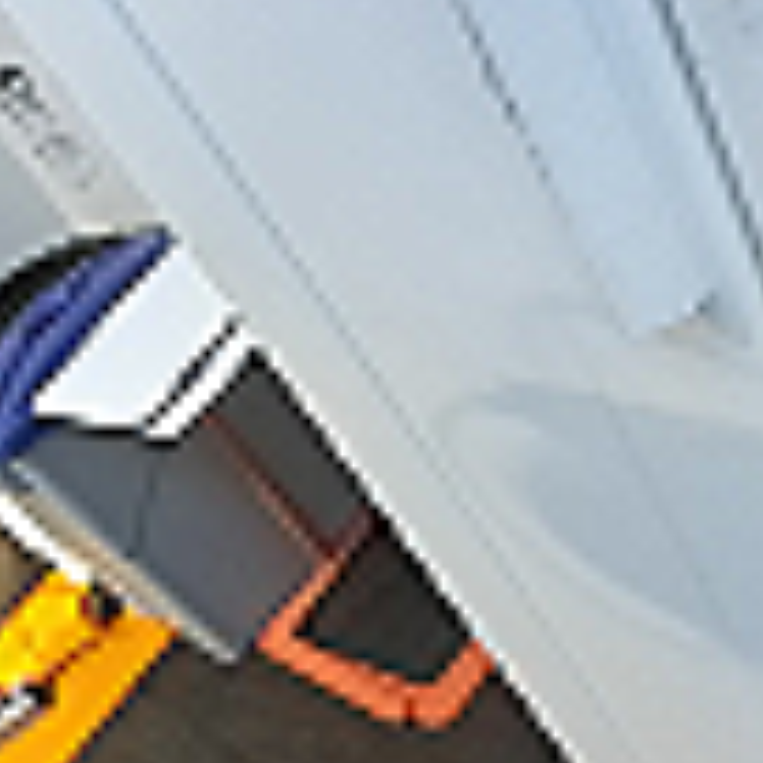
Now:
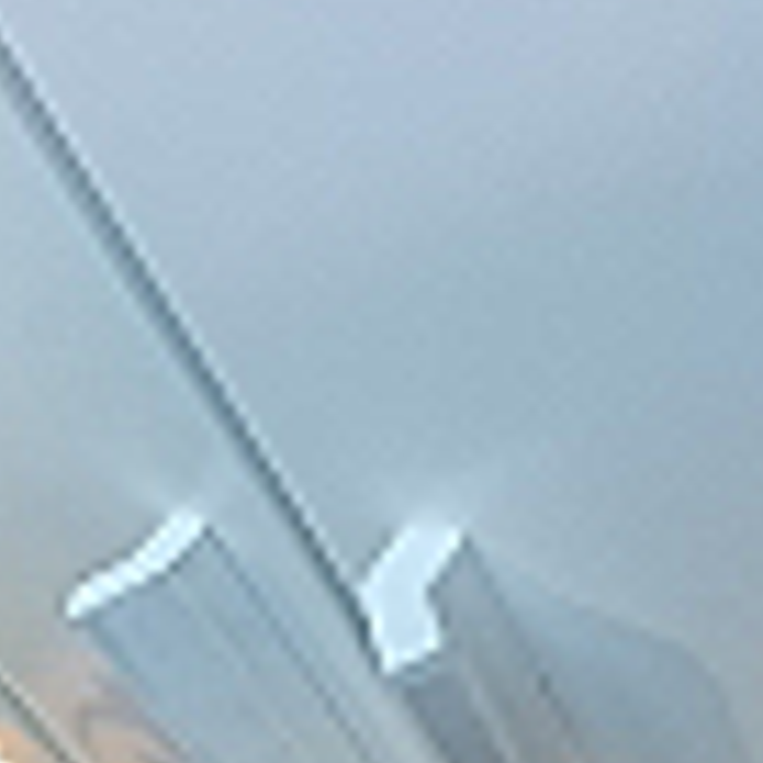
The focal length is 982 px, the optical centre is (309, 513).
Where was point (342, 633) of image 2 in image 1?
out of view
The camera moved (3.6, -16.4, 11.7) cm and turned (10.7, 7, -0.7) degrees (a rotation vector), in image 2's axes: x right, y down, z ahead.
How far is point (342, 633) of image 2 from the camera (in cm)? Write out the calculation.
Match in image 1: out of view, so can't triangulate
Depth by eye ≈ 21.2 cm
